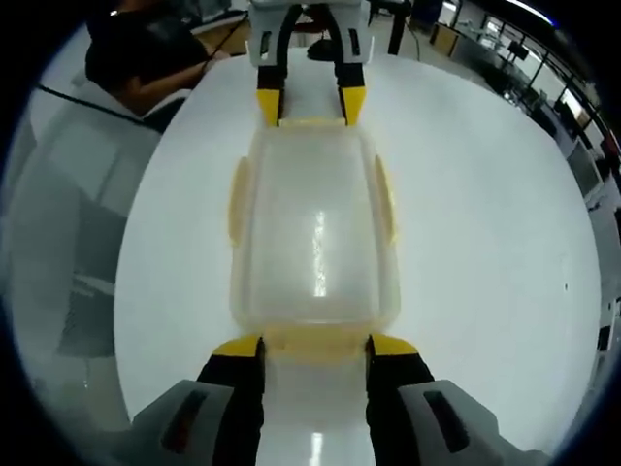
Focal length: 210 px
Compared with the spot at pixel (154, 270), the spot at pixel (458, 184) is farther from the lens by 0.027 metres.
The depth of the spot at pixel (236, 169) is 0.168 metres.
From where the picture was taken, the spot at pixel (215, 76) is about 0.249 metres away.
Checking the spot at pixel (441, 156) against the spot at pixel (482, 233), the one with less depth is the spot at pixel (482, 233).
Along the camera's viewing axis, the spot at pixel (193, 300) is 0.131 metres out.
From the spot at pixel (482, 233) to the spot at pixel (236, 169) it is 0.240 metres.
